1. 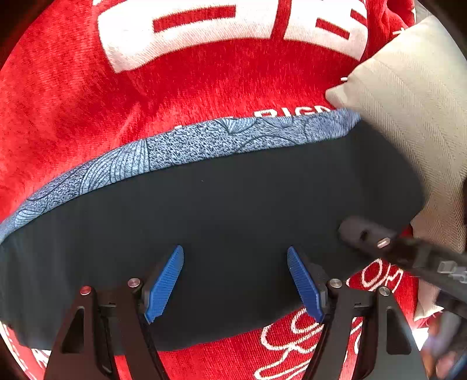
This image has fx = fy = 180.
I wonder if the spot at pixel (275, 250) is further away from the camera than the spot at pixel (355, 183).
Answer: No.
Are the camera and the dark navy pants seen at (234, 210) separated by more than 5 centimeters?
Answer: Yes.
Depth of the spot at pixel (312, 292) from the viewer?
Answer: Roughly 6.9 centimeters.
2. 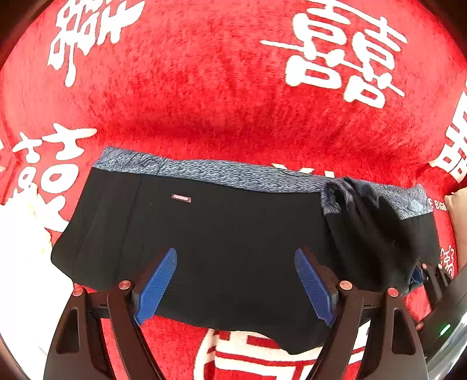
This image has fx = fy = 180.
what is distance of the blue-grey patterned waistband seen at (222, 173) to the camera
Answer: Depth: 25.1 centimeters.
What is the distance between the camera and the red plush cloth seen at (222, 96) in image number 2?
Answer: It's 19.7 centimeters away.
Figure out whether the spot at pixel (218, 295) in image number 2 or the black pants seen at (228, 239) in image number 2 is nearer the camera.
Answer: The spot at pixel (218, 295) in image number 2 is in front.
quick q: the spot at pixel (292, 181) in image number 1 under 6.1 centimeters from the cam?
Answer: No.
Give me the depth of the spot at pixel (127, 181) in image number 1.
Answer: I'd estimate 13.0 centimeters.
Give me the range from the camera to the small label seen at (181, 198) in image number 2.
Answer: That's 22.9 centimeters.
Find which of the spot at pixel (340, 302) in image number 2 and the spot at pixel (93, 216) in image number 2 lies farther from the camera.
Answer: The spot at pixel (93, 216) in image number 2.
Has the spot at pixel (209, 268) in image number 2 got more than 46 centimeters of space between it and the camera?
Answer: No.
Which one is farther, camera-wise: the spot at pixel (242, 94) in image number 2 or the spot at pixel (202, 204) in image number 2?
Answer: That's the spot at pixel (202, 204) in image number 2.
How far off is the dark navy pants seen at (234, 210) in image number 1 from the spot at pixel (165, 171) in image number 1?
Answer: It comes to 6.2 centimeters.
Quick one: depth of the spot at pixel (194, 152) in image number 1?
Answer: Roughly 13.6 centimeters.
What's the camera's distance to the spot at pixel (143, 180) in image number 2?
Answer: About 23.6 centimeters from the camera.
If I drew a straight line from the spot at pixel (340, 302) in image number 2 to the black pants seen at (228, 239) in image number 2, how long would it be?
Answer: Roughly 15.9 centimeters.
